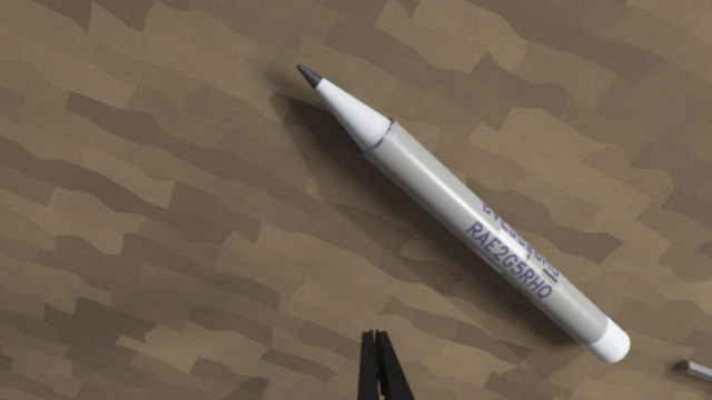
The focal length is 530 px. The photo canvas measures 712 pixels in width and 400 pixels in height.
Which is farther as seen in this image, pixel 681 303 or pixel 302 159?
pixel 681 303

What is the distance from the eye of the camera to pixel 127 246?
17.0cm

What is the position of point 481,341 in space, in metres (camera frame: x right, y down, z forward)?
(0.044, 0.050, 0.186)

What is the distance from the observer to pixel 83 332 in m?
0.189

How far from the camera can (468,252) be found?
0.168 m

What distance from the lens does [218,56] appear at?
0.140 metres

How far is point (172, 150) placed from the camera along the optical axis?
153 millimetres

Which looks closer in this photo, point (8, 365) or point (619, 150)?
point (619, 150)

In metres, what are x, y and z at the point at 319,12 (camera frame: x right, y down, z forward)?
(-0.009, -0.047, 0.134)

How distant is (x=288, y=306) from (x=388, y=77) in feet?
0.279

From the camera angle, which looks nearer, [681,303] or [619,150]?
[619,150]

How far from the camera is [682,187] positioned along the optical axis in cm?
15.5

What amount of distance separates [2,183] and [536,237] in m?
0.163

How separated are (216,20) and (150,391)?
0.143 metres

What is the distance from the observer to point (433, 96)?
0.470 ft

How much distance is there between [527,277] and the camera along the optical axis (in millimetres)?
156
